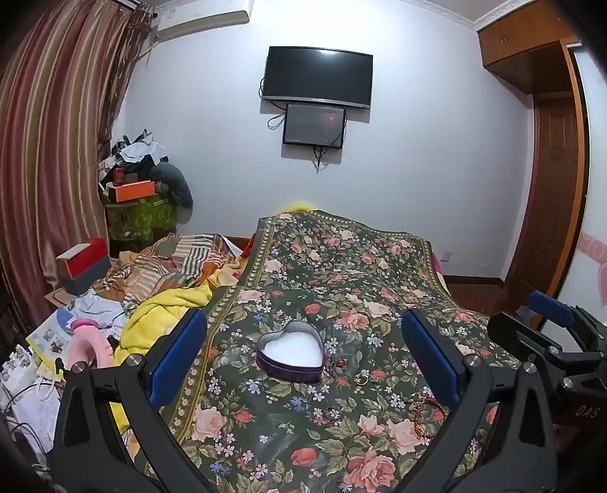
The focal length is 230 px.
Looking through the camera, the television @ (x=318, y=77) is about 126.9 cm away.
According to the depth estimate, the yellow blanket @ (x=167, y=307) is 45.3 cm from the camera.
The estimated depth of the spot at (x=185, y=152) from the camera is 152.5 cm.
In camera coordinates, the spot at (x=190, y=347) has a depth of 8.8 cm.
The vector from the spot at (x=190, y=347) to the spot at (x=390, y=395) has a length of 30.5 cm.
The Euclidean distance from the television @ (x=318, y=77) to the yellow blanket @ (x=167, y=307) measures 155.8 cm.
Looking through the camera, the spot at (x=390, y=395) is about 26.9 cm away.
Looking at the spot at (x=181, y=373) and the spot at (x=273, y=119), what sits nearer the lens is the spot at (x=181, y=373).
